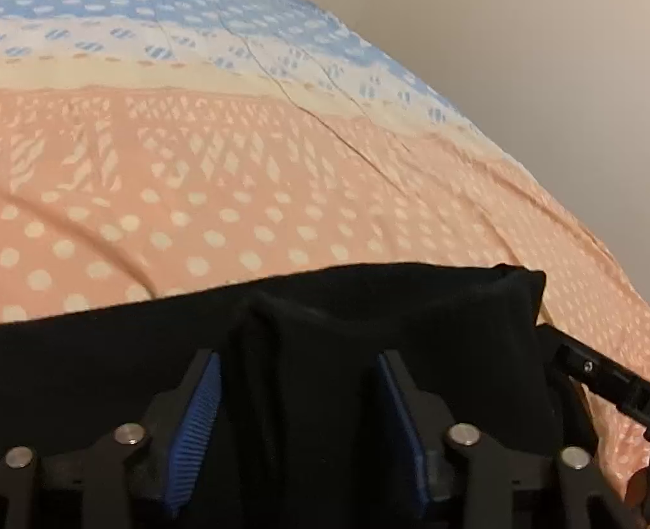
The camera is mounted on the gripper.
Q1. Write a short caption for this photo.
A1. Gripper at black fabric on patterned bedding

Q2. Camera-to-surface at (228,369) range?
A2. ~11.8 cm.

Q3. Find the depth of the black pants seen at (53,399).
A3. ~8.8 cm.

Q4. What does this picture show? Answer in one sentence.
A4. A gripper with blue pads on its jaws is at a piece of black fabric lying on a patterned peach, cream and blue cloth.

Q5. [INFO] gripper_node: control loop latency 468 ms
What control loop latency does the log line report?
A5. 468 ms

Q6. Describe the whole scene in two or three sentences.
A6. A black piece of fabric lies across a cloth printed with pale spots on peach, with cream and blue bands farther back. Two dark gripper jaws with blue ridged pads and silver-coloured screws reach in from the bottom edge, with a bunched fold of the black fabric between them. A plain, pale wall fills the upper right.

